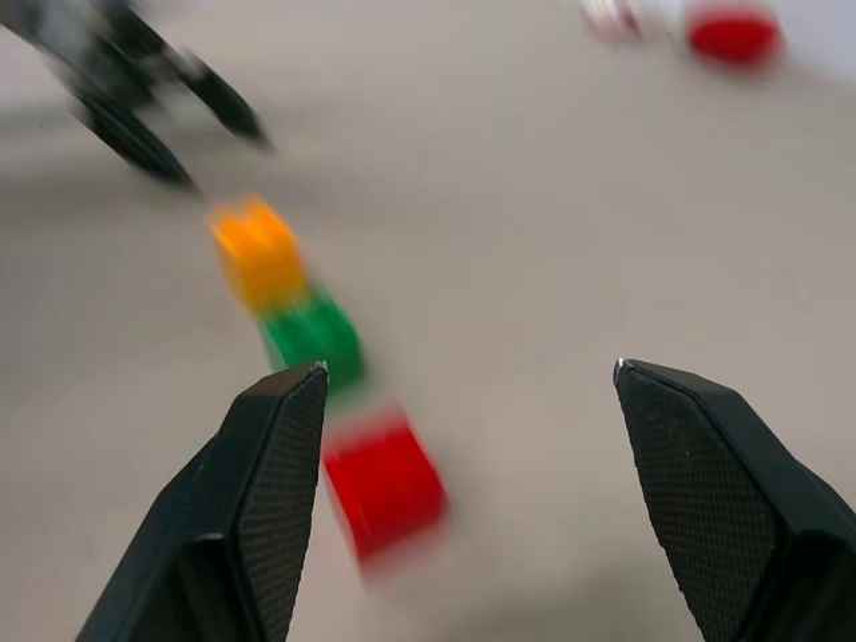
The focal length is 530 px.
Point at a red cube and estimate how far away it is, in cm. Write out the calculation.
Position in the image: (384, 486)
Edge pixels: (338, 505), (431, 463)
Apparent size = √((431 - 338)² + (505 - 463)²) = 102 px
Actual size ≈ 3.0 cm
Depth = focal length · actual size / apparent size = 530 · 3.0 / 102 = 15.6 cm
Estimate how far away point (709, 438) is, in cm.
7.0
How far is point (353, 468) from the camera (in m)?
0.155
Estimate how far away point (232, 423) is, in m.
0.072
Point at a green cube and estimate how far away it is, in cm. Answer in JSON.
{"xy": [313, 336], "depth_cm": 19.9}
